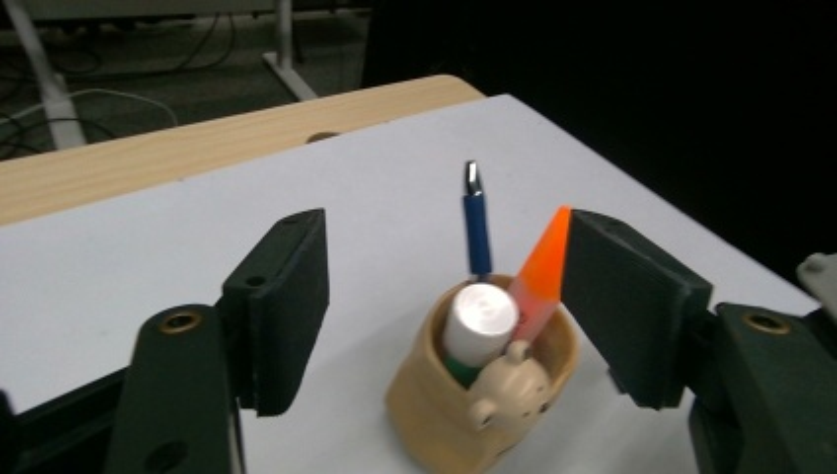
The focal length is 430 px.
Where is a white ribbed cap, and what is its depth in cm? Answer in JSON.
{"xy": [480, 322], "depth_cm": 16.5}
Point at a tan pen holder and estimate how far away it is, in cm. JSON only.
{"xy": [456, 447], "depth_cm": 19.3}
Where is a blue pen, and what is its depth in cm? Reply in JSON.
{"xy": [474, 196], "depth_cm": 19.8}
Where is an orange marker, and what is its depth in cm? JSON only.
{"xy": [535, 283], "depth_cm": 19.7}
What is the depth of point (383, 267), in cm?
31.0
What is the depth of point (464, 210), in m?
0.201
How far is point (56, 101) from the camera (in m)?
1.240
